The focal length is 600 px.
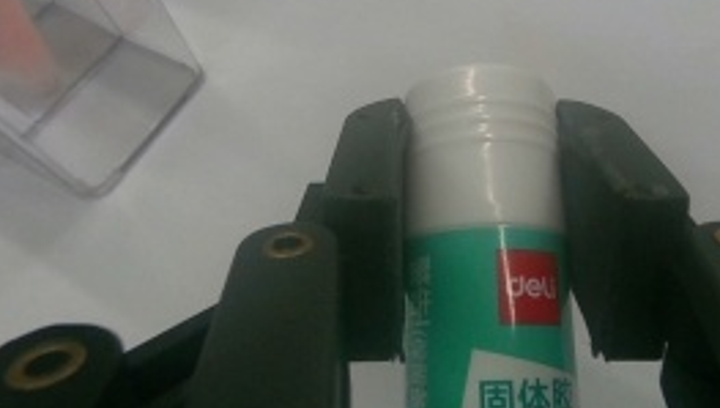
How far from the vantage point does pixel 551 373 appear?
3.16 inches

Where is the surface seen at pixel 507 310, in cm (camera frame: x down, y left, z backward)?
(1.5, -2.0, -8.2)

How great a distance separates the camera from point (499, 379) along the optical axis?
80 mm

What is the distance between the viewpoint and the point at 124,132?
20.3 centimetres

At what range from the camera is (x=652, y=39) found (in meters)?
0.195

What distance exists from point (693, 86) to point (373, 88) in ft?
0.356

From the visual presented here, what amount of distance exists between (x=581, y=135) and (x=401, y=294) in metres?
0.037

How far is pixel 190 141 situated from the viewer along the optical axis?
209mm

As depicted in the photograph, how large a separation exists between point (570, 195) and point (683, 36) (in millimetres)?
144

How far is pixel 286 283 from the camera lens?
68mm

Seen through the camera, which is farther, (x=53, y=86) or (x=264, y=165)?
(x=264, y=165)

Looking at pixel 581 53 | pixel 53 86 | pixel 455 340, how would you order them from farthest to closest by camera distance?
pixel 581 53 > pixel 53 86 > pixel 455 340

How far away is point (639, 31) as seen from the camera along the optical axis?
0.649 feet

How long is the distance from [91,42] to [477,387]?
0.493ft

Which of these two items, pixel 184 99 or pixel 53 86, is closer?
pixel 53 86

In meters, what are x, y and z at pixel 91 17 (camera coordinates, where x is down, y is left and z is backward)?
(-0.052, 0.074, -0.172)

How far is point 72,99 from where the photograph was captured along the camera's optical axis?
0.595 ft

